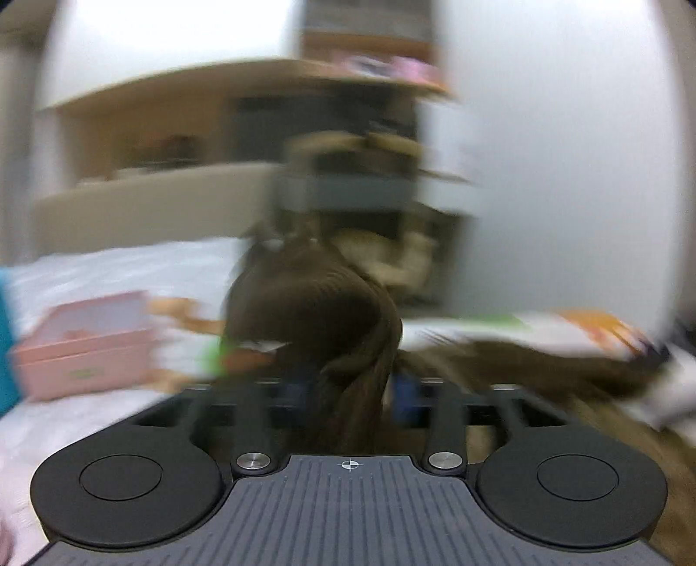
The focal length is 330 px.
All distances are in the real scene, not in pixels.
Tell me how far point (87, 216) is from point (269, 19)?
1.286m

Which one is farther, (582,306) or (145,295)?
(582,306)

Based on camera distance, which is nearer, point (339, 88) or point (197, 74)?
point (339, 88)

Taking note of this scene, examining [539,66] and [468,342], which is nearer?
[468,342]

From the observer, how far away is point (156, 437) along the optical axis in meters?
0.059

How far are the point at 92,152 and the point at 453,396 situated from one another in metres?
2.392

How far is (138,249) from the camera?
1125 mm

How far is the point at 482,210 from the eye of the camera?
1465 millimetres

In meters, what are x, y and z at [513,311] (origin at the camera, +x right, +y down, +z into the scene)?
(0.708, 0.096, 1.278)

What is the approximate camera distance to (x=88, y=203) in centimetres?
114.9

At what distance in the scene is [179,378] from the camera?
0.319 m

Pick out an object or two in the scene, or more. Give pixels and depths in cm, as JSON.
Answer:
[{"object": "sleeve", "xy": [313, 318], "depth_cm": 16.3}]

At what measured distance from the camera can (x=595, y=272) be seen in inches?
31.87

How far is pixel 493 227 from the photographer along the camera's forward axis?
138.6 centimetres

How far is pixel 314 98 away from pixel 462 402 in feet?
6.192

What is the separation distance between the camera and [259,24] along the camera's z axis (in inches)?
44.06

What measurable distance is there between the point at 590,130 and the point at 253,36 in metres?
1.452

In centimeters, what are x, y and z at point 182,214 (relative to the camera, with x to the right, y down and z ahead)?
(-72.3, -32.3, 125.0)
